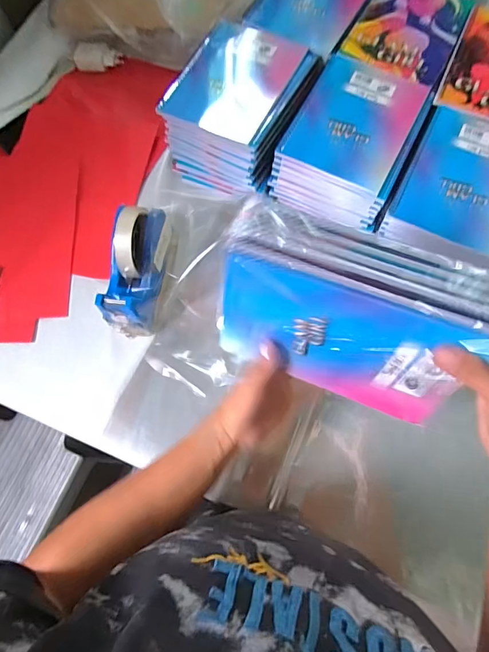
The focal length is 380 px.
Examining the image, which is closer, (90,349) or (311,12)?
(90,349)

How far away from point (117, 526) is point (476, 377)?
0.30 metres

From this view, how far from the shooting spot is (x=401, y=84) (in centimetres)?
54.5

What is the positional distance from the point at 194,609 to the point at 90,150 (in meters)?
0.63

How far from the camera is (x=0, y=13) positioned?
0.72 m

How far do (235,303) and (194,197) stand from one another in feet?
1.09

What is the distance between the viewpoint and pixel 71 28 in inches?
25.67

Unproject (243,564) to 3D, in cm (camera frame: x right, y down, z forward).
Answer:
(-0.1, 15.0, 24.2)

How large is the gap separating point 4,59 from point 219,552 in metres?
0.90

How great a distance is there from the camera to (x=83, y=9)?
0.62m

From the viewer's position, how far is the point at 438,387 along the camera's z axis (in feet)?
1.01

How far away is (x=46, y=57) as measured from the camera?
70.9cm

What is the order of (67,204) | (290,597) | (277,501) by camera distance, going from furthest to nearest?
(67,204)
(277,501)
(290,597)

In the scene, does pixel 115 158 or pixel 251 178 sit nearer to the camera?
pixel 251 178

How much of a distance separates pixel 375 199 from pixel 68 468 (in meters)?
0.84

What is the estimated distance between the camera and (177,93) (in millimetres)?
552

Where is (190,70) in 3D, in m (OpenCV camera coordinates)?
(-0.077, -0.365, 0.550)

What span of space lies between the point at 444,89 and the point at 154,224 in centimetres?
44.6

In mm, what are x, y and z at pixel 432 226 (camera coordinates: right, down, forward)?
(239, -127, 488)

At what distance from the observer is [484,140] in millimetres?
511

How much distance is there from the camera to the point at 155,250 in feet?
1.66

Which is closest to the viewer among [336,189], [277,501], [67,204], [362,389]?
[362,389]
